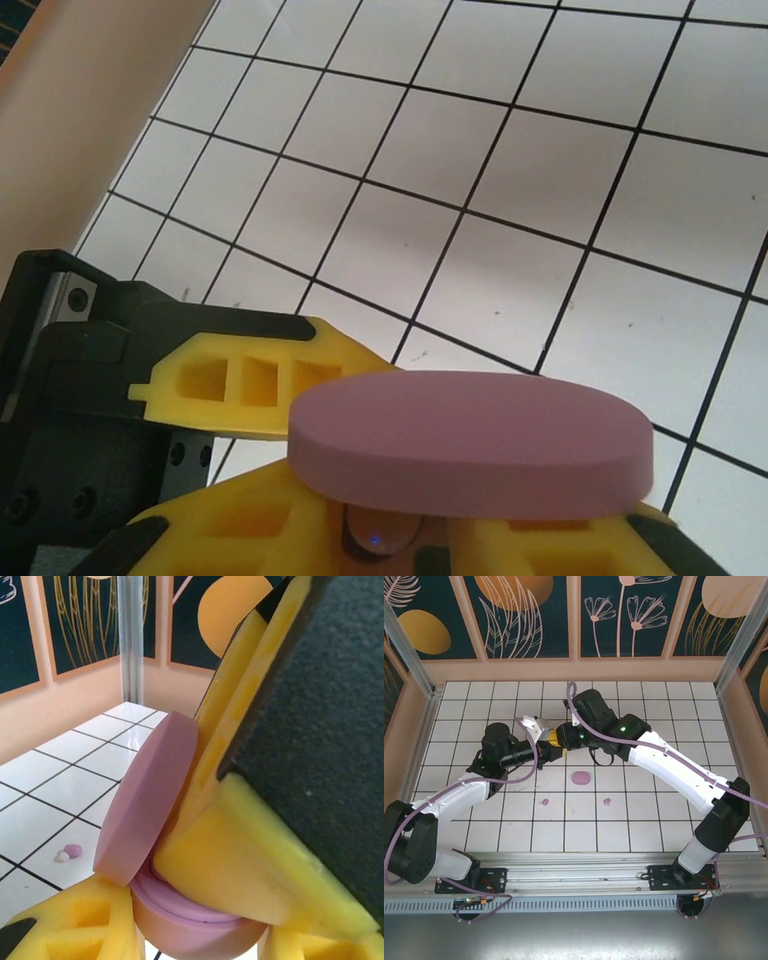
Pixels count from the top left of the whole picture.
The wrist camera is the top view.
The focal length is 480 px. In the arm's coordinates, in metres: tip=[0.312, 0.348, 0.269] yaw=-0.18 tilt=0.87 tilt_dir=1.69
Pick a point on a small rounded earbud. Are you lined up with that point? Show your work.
Small rounded earbud: at (379, 536)
Where the gripper would land if lowered straight down: (519, 465)
Gap right in the image ≈ 0.003 m
Gap up in the image ≈ -0.011 m
Image right, in the arm's axes = (cos(yaw), sin(yaw)) = (cos(-0.18), sin(-0.18)) = (0.984, -0.179)
Image up, in the arm's axes = (-sin(yaw), cos(yaw)) = (0.179, 0.984)
Move = gap right × image right + gap up × image up = 0.003 × (0.984, -0.179) + (-0.011) × (0.179, 0.984) = (0.001, -0.011) m
Target = tip + move = (0.312, 0.348) + (0.001, -0.011) = (0.313, 0.337) m
Distance to move = √(0.001² + (-0.011)²) = 0.011 m
Lined up (within 0.02 m)? 0.011 < 0.02, so yes
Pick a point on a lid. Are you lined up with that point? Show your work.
Lid: at (470, 442)
Where the gripper would land if lowered straight down: (519, 465)
Gap right in the image ≈ 0.020 m, after correcting for the viewing angle (in raw pixels, the point is left of the landing spot)
Gap up in the image ≈ 0.003 m
Image right, in the arm's axes = (cos(yaw), sin(yaw)) = (cos(-0.18), sin(-0.18)) = (0.984, -0.179)
Image up, in the arm's axes = (-sin(yaw), cos(yaw)) = (0.179, 0.984)
Move = gap right × image right + gap up × image up = 0.020 × (0.984, -0.179) + 0.003 × (0.179, 0.984) = (0.020, -0.001) m
Target = tip + move = (0.312, 0.348) + (0.020, -0.001) = (0.332, 0.347) m
Distance to move = √(0.020² + (-0.001)²) = 0.02002 m
Lined up (within 0.02 m)? 0.02002 ≥ 0.02, so no
